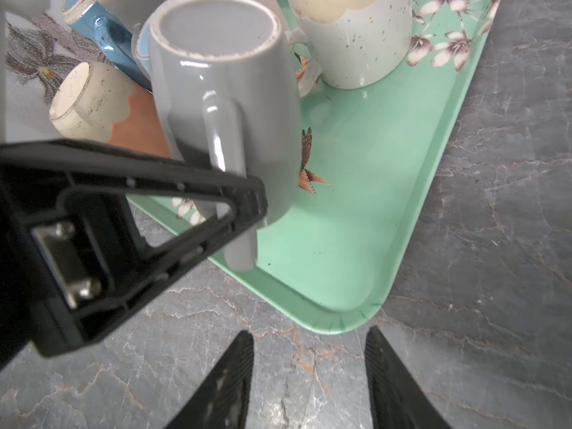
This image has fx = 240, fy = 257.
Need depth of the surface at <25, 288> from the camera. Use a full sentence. The distance between the lens and the surface at <25, 288> is 8.7 centimetres.
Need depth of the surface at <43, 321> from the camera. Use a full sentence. The distance between the lens and the surface at <43, 321> is 9.1 centimetres.
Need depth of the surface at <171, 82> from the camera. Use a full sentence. The distance between the lens and the surface at <171, 82> is 10.0 centimetres.
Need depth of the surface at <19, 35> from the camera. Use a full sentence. The distance between the lens and the surface at <19, 35> is 38.8 centimetres.
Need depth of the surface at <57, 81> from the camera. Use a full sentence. The distance between the lens and the surface at <57, 81> is 43.2 centimetres.
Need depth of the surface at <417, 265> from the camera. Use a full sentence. The distance between the lens and the surface at <417, 265> is 15.8 centimetres.
